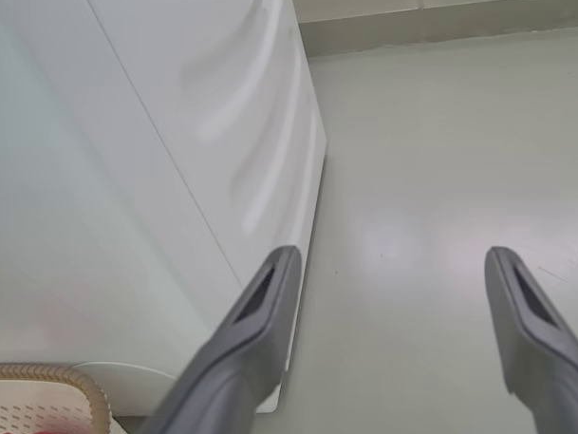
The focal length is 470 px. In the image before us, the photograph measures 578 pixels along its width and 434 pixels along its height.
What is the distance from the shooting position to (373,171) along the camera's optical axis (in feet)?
2.33

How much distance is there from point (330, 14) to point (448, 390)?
840mm

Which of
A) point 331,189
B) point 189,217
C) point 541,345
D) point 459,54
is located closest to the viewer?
point 541,345

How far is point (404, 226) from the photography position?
615 mm

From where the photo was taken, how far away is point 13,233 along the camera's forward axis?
0.29 m

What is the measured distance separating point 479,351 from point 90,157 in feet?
1.31

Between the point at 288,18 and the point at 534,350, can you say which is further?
the point at 288,18

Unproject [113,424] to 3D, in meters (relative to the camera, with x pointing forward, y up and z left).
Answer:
(0.361, -0.151, 0.126)

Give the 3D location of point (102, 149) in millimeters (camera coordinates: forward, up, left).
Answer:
(245, 33, 89)

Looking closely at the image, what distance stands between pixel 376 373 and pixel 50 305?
300mm

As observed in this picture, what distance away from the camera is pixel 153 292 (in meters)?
0.32

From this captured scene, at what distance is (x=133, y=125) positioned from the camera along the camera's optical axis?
268mm

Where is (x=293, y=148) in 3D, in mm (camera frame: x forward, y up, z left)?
(577, 83, -6)

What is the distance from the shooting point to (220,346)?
8.4cm

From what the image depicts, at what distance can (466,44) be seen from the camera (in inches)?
36.67

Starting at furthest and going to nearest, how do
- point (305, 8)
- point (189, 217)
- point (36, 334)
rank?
point (305, 8), point (36, 334), point (189, 217)

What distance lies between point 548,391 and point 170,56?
0.971ft

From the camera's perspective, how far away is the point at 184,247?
311mm

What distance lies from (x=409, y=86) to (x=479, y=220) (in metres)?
0.38

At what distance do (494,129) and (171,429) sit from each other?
29.58 inches

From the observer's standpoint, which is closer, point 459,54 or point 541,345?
point 541,345

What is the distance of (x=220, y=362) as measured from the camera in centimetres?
8.0

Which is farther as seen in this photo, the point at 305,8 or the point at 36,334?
the point at 305,8
